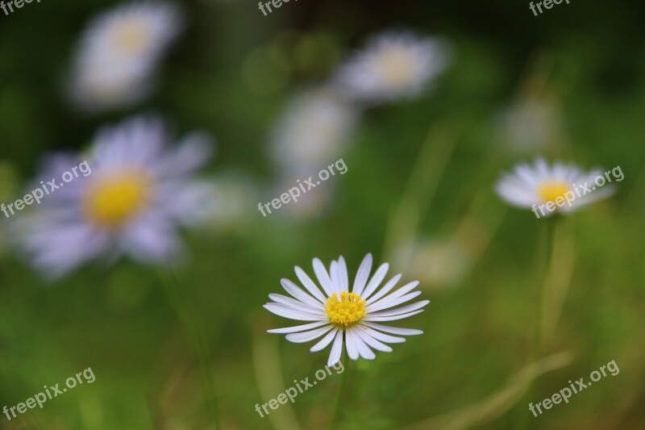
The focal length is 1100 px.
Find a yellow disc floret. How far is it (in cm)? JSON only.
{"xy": [116, 199], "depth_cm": 14.7}
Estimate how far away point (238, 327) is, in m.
0.201
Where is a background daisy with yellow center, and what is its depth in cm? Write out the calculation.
Position in the image: (119, 201)
Opposite edges: (26, 252), (210, 149)
Span in pixels = √((210 - 26)² + (252 - 149)²) = 211 px
Physical span ≈ 2.8 cm
Depth = focal length · physical span / span in pixels = 1100 · 2.8 / 211 = 14.6 cm
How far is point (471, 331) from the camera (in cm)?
18.1
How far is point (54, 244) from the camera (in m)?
0.143
